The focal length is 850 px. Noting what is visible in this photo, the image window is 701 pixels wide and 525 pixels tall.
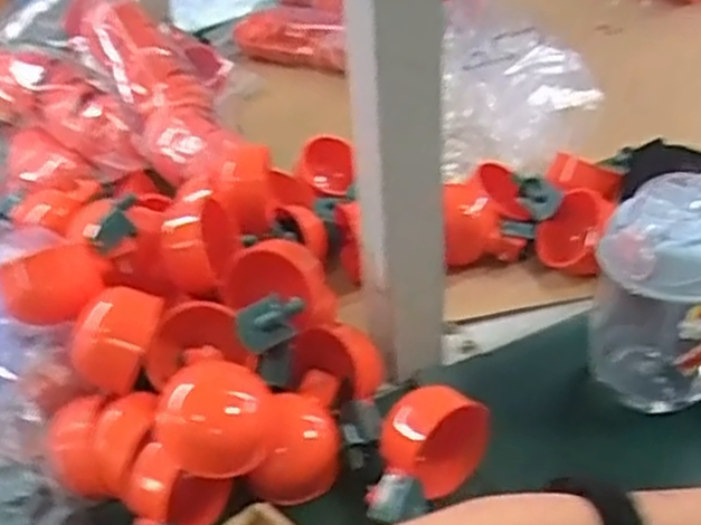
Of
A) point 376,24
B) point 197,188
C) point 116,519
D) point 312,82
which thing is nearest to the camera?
point 376,24

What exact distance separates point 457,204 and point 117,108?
12.20 inches

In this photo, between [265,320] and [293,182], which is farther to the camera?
[293,182]

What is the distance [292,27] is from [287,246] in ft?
1.822

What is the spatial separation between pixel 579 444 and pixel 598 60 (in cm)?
74.3

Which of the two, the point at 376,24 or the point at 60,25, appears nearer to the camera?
the point at 376,24

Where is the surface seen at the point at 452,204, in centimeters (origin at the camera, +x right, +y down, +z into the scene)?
(8.0, -4.5, 66.9)

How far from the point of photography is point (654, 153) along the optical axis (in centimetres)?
69.1

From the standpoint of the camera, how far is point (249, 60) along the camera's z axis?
1.049m

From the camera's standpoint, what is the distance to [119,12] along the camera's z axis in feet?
2.462

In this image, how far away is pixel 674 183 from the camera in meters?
0.498

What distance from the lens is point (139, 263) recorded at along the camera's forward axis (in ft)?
1.767

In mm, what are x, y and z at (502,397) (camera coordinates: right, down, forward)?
(100, 88, 561)

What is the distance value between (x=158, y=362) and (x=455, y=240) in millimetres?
261

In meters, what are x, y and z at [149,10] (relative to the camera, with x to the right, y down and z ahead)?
(-0.238, -0.298, 1.003)

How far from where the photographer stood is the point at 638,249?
475 millimetres

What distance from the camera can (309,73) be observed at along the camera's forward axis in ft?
3.345

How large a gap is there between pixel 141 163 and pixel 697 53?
2.440 feet

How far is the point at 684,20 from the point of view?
43.49 inches

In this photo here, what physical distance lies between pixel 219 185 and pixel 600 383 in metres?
0.301

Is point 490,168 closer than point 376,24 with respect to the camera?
No

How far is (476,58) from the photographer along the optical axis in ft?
2.582

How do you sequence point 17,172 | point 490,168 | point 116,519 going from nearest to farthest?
point 116,519 → point 490,168 → point 17,172
